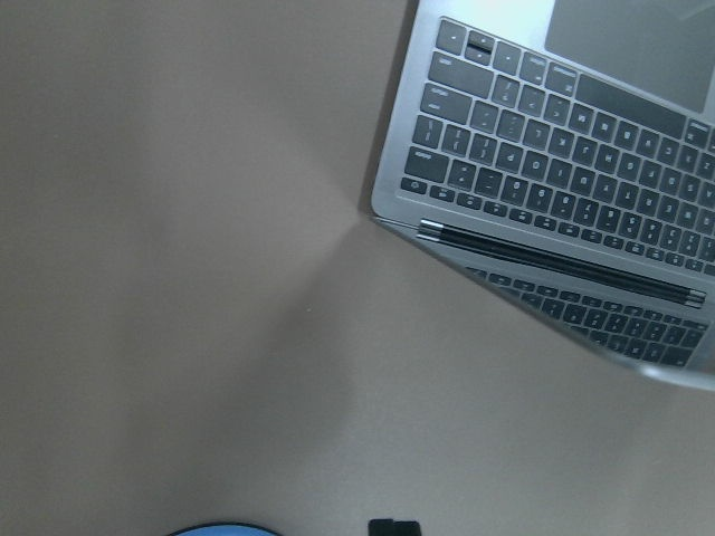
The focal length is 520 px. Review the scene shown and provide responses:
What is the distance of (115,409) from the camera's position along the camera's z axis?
0.285m

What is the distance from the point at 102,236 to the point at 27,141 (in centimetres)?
5.7

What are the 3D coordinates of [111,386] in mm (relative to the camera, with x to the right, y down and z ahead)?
(-134, 63, 283)

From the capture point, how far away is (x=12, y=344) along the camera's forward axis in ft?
0.874

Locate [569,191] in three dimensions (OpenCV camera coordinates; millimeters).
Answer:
(138, -52, 339)

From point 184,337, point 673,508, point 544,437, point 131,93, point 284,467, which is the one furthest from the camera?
point 673,508

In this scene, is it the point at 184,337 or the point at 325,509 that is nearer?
the point at 184,337

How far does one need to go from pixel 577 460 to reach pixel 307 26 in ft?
1.138

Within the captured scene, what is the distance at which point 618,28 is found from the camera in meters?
0.334

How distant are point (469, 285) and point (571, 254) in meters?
0.073

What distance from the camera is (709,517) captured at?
431 millimetres

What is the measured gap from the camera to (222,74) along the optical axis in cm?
27.9

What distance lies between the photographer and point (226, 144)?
28.4cm

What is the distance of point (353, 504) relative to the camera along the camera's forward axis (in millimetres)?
334

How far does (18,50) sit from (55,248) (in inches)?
3.83

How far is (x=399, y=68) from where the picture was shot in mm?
306

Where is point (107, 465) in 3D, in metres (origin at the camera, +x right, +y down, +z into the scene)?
(-0.139, 0.108, 0.287)

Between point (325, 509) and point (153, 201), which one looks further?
point (325, 509)

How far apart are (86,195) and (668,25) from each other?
37.7 cm

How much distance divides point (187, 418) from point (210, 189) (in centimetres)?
13.0

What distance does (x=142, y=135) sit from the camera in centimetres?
27.2

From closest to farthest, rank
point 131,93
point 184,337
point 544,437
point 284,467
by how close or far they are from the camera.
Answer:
1. point 131,93
2. point 184,337
3. point 284,467
4. point 544,437
